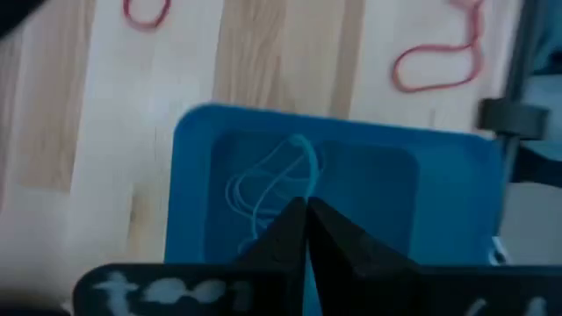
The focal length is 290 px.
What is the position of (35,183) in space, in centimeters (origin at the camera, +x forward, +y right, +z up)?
(19.6, -17.2, -1.5)

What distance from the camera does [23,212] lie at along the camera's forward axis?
7.72 inches

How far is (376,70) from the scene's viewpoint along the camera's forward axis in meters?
0.217

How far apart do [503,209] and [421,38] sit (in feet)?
0.522

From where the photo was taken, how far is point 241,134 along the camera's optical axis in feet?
0.681

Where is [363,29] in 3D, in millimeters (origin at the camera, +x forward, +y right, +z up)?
(213, 60, 99)

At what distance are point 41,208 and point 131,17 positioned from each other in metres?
0.147

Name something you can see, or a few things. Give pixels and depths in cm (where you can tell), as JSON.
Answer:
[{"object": "bin", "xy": [190, 183], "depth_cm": 20.5}, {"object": "grey-blue rubber band", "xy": [283, 172]}]

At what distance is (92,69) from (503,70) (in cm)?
31.3

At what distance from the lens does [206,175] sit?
0.681 ft

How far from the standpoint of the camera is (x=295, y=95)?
8.33 inches

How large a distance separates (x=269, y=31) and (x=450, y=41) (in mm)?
143

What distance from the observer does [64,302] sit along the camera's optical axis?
0.666ft

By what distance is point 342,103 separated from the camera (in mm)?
216

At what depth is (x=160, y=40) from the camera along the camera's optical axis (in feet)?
0.650

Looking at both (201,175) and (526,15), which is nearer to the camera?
(201,175)

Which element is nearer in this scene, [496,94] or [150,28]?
[150,28]
